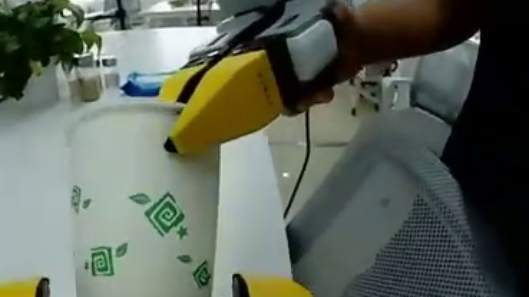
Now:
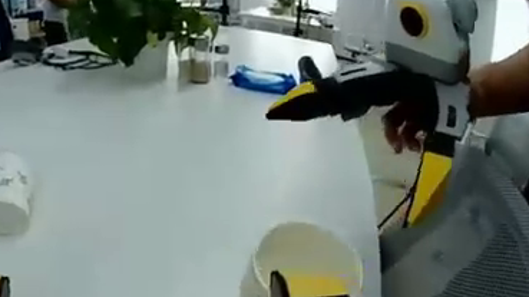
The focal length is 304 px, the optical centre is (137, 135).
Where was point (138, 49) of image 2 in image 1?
[25, 80]
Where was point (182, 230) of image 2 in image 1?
[75, 262]
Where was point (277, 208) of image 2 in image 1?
hidden
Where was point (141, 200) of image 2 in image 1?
[35, 239]
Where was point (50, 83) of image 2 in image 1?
out of view
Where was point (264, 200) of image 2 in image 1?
hidden
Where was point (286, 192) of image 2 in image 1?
hidden
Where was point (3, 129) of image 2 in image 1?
out of view
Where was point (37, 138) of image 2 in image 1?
out of view
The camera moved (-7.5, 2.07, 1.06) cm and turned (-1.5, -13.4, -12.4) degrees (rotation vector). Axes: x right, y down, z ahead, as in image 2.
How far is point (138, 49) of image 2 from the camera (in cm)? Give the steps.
Match in image 1: (25, 80)
Lens distortion: too large to triangulate
Depth ≈ 76.1 cm
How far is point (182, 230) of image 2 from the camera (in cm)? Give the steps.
Match in image 1: (75, 262)
Lens distortion: too large to triangulate
Depth ≈ 32.9 cm
